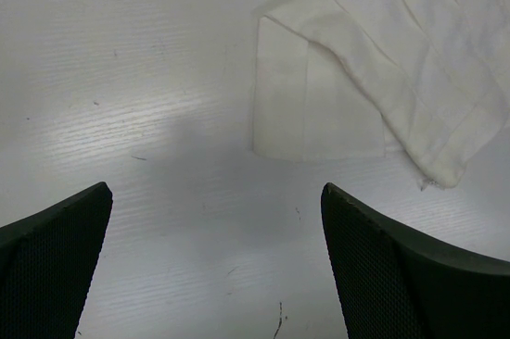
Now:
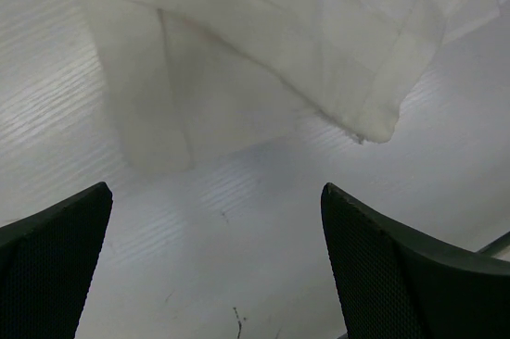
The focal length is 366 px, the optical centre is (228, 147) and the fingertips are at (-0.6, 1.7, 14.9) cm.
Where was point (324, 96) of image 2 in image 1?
[410, 138]
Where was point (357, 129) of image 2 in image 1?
[431, 171]
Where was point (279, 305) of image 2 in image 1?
[319, 315]
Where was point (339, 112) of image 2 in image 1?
[420, 154]
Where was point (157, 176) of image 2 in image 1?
[268, 162]
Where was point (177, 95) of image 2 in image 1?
[304, 106]
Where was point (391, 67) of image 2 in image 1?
[465, 129]
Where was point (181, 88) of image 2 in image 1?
[309, 102]
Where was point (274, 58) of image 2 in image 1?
[381, 98]
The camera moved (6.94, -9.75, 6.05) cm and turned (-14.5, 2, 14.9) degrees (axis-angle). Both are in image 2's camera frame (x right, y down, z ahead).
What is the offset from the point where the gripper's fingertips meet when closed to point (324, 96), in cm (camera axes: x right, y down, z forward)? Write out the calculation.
In image 1: (410, 138)
Lens distortion: small
Without the rotation = (410, 138) rotated by (14.5, -2, -14.9) degrees = (383, -3)
Disparity in y = -3 - 96 = -99 px
Pixels from centre = -3 - 147 = -150 px
Depth = (focal length · move down - pixels from centre · move ahead) / disparity = (366 · (-9.75) - (-150) · 6.05) / (-99) = (-3568.5 - (-907.5)) / (-99) = -2661 / (-99) = 26.9 cm
Right of the camera = (x - centre x) · depth / focal length = (324 - 228) · 26.9 / 366 = 7.1 cm
Down from the camera = (y - centre y) · depth / focal length = (96 - 147) · 26.9 / 366 = -3.7 cm
From the fingertips = (right, down, depth) - fingertips = (7.1, -3.7, 26.9) - (-0.6, 1.7, 14.9) = (7.7, -5.4, 12.0) cm
Between the fingers? no
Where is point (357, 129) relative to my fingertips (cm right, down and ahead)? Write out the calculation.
In image 1: (431, 171)
Lens distortion: small
Without the rotation = (431, 171) rotated by (14.5, -2, -14.9) degrees = (408, 26)
Disparity in y = 26 - 129 = -103 px
Pixels from centre = 26 - 147 = -121 px
Depth = (focal length · move down - pixels from centre · move ahead) / disparity = (366 · (-9.75) - (-121) · 6.05) / (-103) = (-3568.5 - (-732.05)) / (-103) = -2836.45 / (-103) = 27.5 cm
Right of the camera = (x - centre x) · depth / focal length = (357 - 228) · 27.5 / 366 = 9.7 cm
Down from the camera = (y - centre y) · depth / focal length = (129 - 147) · 27.5 / 366 = -1.4 cm
From the fingertips = (right, down, depth) - fingertips = (9.7, -1.4, 27.5) - (-0.6, 1.7, 14.9) = (10.3, -3.1, 12.6) cm
Between the fingers? no
